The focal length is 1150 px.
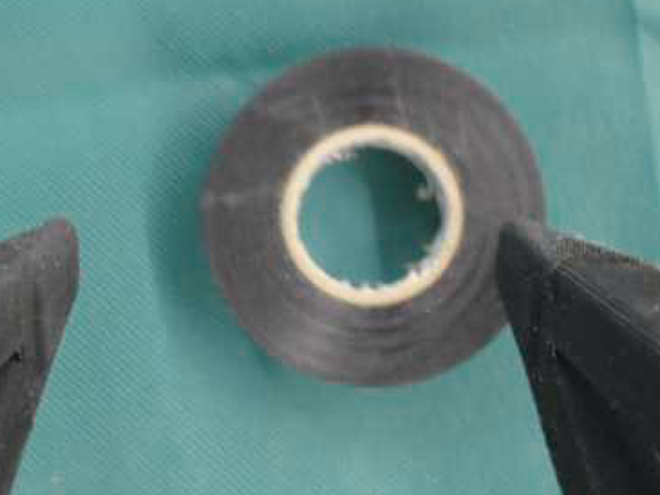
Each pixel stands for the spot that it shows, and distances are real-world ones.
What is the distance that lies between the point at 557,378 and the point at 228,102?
0.453 ft

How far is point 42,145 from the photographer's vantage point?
25.5cm

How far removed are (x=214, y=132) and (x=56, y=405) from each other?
0.229 feet

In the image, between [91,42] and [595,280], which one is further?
[91,42]

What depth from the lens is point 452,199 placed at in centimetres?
24.2

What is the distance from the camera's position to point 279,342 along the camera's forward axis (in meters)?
0.237

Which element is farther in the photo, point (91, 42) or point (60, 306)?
point (91, 42)

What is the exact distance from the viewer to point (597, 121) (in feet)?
0.846

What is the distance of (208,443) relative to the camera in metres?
0.253

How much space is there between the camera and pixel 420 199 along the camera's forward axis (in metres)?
0.255

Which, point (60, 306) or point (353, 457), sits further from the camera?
point (353, 457)

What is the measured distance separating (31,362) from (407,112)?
12.3 centimetres

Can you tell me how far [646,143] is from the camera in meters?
0.258

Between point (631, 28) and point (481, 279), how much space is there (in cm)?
6.9

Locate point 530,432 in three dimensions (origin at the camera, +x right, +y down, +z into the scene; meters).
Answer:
(0.043, 0.040, 0.254)

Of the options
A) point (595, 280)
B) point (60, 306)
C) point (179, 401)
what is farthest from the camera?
point (179, 401)

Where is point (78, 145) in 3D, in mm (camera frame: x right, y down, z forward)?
(-56, -23, 255)

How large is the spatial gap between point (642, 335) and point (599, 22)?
168mm

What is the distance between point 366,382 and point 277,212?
3.9 centimetres

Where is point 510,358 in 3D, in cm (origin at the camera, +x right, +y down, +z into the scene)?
(3.9, 2.4, 25.5)

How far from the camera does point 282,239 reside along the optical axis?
0.788 ft

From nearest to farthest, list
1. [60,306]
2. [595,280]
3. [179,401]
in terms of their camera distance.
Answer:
[595,280] < [60,306] < [179,401]

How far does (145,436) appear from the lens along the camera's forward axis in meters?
0.252
